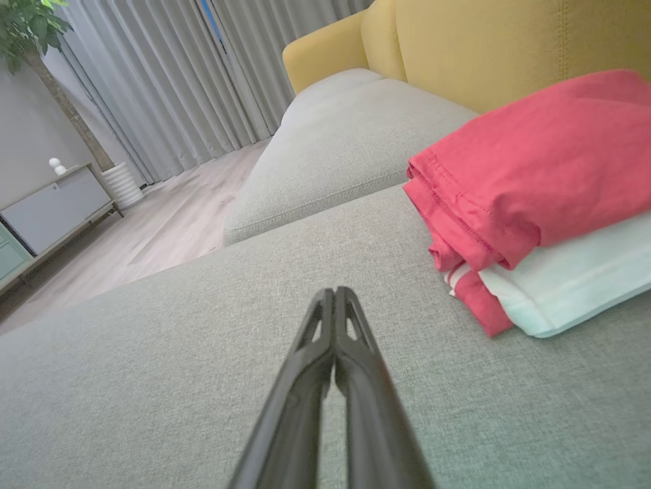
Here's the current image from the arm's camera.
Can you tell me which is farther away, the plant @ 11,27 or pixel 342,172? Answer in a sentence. Between the plant @ 11,27 and pixel 342,172, the more distant from the lens is the plant @ 11,27.
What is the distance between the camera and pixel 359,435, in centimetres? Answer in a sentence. Seen from the camera, pixel 359,435 lies at a depth of 5.8cm.
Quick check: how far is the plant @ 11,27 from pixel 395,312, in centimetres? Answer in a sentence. The Euclidean distance from the plant @ 11,27 to pixel 395,312 measures 361.6cm.
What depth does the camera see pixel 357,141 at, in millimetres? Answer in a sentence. From where the picture was taken, pixel 357,141 is about 665mm away.
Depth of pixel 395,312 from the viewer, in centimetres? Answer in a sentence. The camera is separated from pixel 395,312 by 21.0cm.
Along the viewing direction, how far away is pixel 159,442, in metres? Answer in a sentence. Pixel 159,442 has a depth from the camera of 0.190m.
